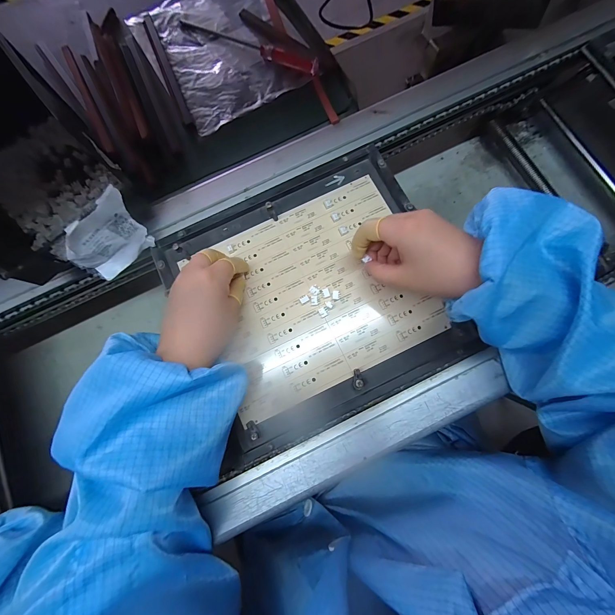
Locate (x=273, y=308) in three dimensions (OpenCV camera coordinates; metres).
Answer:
(-0.039, 0.002, 0.325)

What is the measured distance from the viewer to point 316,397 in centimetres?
30.6

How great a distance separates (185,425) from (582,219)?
0.357 meters

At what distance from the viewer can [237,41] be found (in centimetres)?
40.1

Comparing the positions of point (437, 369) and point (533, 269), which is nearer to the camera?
point (533, 269)

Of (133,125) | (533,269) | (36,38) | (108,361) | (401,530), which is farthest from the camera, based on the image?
(36,38)

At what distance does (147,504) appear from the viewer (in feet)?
0.655

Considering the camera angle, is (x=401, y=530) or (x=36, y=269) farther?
(x=36, y=269)

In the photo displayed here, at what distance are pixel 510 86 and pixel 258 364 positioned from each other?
495 mm

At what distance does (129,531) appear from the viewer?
0.193m

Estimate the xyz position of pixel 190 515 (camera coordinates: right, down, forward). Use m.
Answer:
(-0.096, 0.171, 0.227)

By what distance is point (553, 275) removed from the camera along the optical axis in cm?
22.9

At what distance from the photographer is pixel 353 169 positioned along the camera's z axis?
36.0 centimetres

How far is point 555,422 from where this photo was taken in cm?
27.3

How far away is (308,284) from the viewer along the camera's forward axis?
329 mm

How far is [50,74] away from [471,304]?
60.9cm

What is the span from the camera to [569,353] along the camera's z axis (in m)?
0.215

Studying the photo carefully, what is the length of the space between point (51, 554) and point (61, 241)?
266 millimetres

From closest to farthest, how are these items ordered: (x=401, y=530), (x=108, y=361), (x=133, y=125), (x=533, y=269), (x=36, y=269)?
(x=108, y=361)
(x=533, y=269)
(x=401, y=530)
(x=36, y=269)
(x=133, y=125)

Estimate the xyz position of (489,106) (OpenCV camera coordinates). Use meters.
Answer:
(0.257, -0.284, 0.405)

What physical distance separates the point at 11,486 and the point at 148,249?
0.303 meters

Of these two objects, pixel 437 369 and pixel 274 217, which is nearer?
pixel 437 369

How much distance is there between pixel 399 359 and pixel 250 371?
16.5 centimetres
